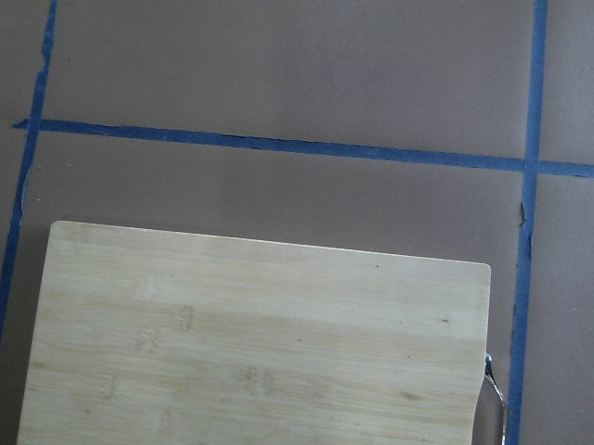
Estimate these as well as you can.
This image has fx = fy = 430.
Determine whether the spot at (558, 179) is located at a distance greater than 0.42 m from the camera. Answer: No
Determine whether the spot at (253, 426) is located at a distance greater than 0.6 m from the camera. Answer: No
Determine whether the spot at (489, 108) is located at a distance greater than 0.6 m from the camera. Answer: No
